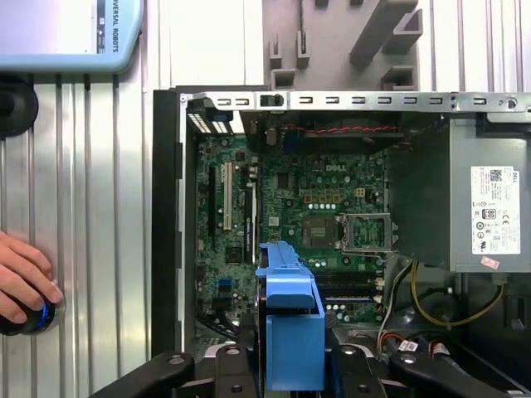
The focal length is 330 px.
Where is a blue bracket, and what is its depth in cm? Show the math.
Position in the image: (294, 332)
Endpoints: (265, 318), (323, 313)
Size in pixels = sqrt((323 - 265)^2 + (318 - 313)^2) = 58 px
Physical size ≈ 2.2 cm
Distance = focal length * physical size / size in pixels = 330 * 2.2 / 58 = 12.5 cm
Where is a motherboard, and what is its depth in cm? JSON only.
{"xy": [321, 203], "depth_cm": 42.5}
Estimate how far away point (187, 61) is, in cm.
45.4
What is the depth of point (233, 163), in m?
0.43
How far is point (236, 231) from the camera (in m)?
0.43
